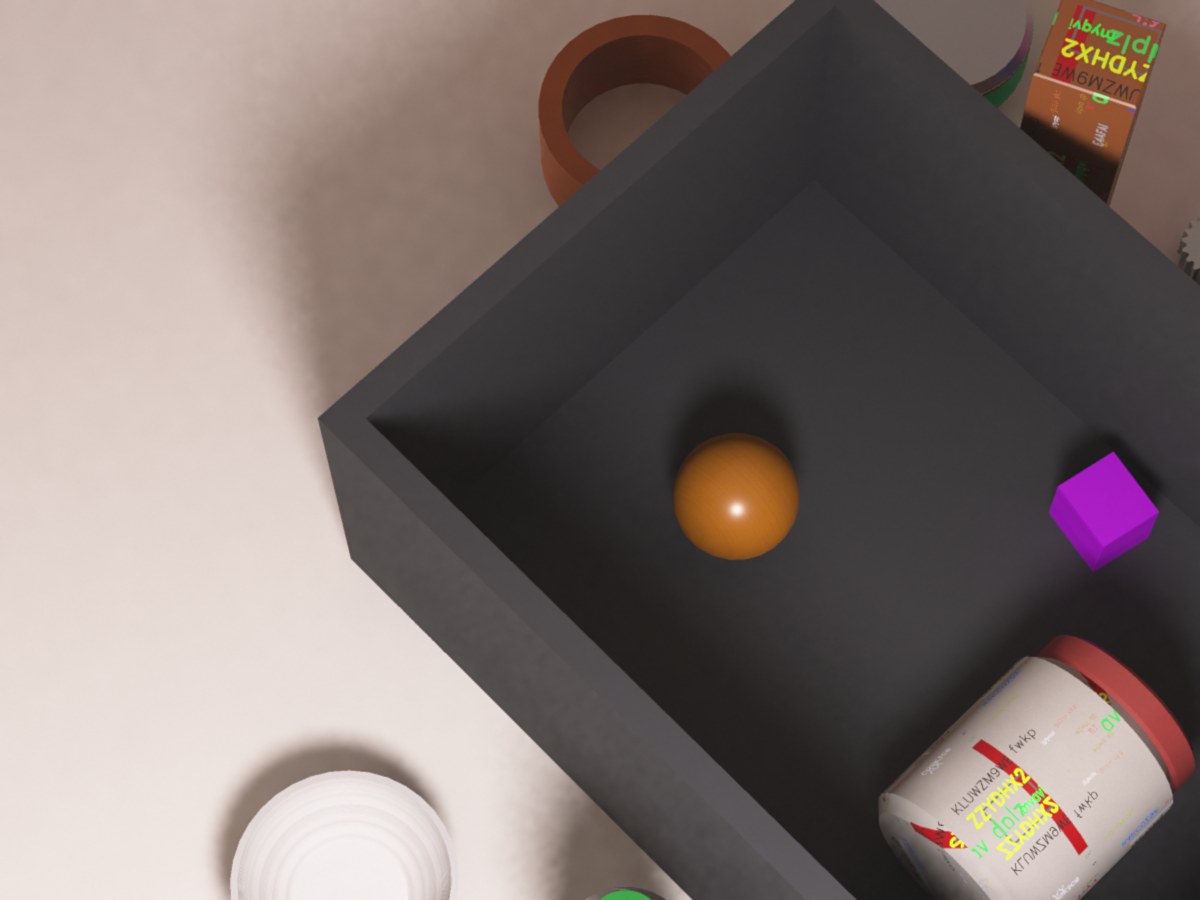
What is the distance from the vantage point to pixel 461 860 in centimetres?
143.4

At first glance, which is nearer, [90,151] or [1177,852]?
[1177,852]

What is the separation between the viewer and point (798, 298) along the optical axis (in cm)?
152.8

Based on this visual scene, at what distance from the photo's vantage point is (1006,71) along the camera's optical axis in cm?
153.7

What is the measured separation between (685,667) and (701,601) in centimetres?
3.2

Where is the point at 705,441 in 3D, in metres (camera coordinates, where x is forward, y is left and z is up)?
(1.462, -0.047, 0.004)

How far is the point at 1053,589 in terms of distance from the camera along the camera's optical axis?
1.475 metres

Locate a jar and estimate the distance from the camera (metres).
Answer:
[1039, 781], 1.349 metres

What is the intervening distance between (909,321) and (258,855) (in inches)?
15.38

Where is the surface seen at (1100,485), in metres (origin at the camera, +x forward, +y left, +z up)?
(1.457, -0.223, -0.016)

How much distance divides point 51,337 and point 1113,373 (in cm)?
49.1

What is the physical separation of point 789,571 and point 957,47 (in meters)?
0.265

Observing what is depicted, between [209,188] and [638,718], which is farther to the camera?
[209,188]

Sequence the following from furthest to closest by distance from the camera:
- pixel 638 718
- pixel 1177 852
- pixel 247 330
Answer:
pixel 247 330
pixel 1177 852
pixel 638 718

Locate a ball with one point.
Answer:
(736, 496)

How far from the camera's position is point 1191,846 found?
1430 millimetres

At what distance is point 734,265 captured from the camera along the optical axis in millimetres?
1535

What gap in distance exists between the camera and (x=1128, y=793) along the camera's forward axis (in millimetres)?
1360

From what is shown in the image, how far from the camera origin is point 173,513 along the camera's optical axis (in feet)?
4.903
